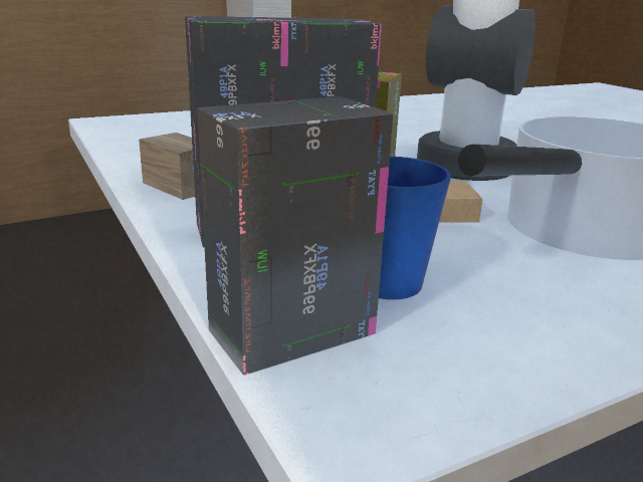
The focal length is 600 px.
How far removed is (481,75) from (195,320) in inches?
18.69

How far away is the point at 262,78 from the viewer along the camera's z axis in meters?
0.495

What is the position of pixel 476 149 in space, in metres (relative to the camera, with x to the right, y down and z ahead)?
(0.106, -0.063, 0.407)

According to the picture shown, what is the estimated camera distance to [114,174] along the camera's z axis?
2.385 ft

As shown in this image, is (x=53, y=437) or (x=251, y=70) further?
(x=53, y=437)

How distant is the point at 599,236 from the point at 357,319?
0.271 metres

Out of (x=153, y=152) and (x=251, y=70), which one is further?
(x=153, y=152)

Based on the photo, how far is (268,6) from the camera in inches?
88.50

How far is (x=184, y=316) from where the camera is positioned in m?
0.451

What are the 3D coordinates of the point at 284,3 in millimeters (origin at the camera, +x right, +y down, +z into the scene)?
(-139, -901, 2272)

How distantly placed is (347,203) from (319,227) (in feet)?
0.073

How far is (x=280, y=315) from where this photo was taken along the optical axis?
367 millimetres

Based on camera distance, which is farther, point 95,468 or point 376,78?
point 95,468

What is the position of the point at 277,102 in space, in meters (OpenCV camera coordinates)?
(-0.027, -0.086, 0.372)

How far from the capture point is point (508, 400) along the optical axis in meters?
0.356

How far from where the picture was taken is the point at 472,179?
2.447 ft

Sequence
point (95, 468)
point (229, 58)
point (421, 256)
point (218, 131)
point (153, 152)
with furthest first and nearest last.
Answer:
point (95, 468) → point (153, 152) → point (229, 58) → point (421, 256) → point (218, 131)

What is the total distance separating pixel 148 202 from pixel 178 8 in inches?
91.07

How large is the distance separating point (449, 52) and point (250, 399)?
20.53 inches

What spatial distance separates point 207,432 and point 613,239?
118.3 cm

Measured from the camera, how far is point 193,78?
1.587 feet

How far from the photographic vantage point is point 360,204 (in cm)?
36.7

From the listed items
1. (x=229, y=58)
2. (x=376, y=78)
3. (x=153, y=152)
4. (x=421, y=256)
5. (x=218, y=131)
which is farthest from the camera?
(x=153, y=152)
